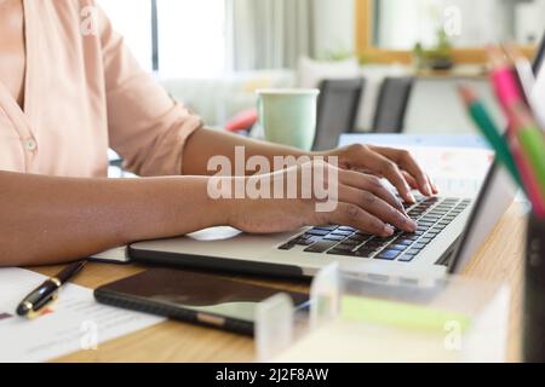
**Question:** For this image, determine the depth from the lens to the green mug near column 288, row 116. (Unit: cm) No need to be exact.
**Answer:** Estimated at 150 cm.

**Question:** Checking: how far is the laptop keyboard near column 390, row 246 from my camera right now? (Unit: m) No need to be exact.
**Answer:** Approximately 1.05 m.

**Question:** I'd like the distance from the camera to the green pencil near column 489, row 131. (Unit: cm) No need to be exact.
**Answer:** The depth is 73 cm.

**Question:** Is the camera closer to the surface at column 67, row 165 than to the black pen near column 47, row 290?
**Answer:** no

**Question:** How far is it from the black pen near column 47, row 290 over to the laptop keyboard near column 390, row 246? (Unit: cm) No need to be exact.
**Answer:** approx 33 cm

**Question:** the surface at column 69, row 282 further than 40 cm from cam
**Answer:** yes

